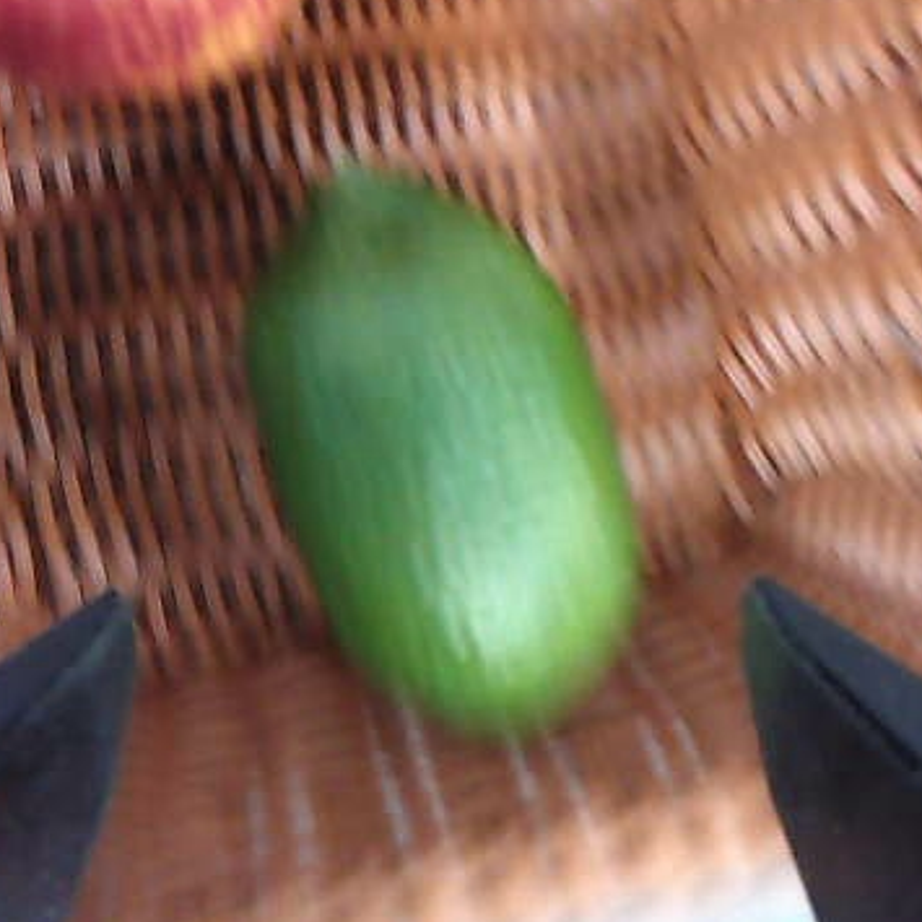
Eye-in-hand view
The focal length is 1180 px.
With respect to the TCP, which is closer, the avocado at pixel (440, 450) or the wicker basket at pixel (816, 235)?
My pick is the avocado.
